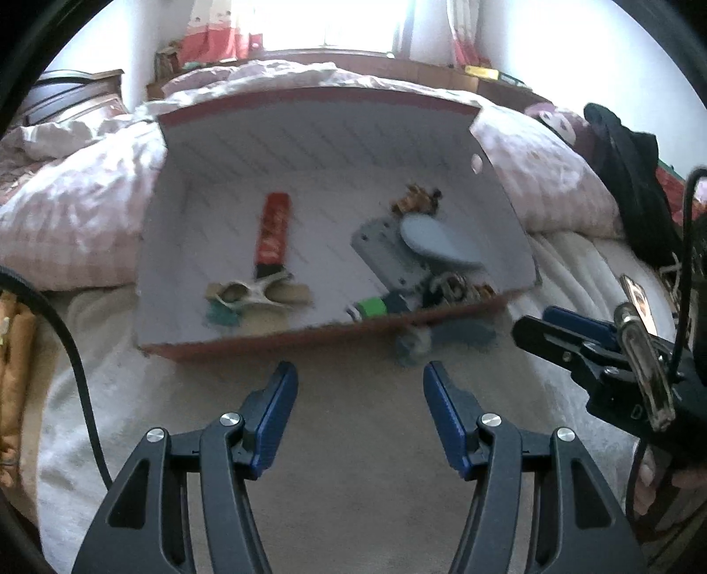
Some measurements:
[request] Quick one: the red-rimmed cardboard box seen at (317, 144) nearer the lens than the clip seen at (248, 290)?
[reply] nope
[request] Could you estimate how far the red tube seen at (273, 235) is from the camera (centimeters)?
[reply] 19.0cm
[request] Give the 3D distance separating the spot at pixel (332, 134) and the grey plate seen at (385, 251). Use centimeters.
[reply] 11.2cm
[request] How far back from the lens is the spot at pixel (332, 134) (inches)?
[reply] 7.9in
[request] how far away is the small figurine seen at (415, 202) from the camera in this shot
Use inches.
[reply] 8.0in
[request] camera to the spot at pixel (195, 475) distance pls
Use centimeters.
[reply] 10.9cm
